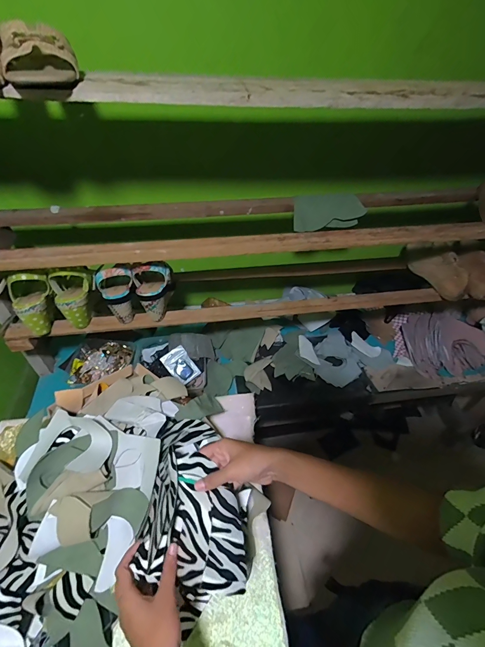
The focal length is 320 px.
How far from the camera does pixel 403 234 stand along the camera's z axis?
0.723 metres

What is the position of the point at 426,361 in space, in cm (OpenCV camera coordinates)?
(57.7, 11.8, 101.3)

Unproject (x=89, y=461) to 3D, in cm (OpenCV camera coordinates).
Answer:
(-23.7, 21.5, 50.1)

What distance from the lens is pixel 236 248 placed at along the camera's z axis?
0.664 m

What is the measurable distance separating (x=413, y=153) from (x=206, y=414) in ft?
3.343

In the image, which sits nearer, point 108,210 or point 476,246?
point 108,210

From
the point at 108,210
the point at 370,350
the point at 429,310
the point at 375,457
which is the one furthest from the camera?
the point at 375,457

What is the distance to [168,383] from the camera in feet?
2.126

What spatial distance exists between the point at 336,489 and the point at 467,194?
87.4cm

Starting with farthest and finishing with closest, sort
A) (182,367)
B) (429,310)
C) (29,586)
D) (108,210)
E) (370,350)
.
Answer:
(429,310) > (370,350) > (182,367) > (108,210) > (29,586)

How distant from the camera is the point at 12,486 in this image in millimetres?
568

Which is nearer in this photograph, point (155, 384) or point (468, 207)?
point (155, 384)

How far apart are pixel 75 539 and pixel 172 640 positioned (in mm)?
196

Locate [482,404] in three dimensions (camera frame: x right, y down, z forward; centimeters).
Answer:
(87.9, 29.7, 118.0)

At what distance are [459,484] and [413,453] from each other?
0.210 m

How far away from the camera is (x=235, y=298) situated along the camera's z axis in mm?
1230

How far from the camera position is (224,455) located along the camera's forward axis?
1.491ft

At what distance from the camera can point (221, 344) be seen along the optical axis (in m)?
1.032

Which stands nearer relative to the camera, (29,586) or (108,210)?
(29,586)

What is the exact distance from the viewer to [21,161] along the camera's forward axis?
31.95 inches

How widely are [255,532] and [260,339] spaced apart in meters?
0.556

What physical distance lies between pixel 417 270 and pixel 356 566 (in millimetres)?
1059

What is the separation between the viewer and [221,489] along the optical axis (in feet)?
1.464
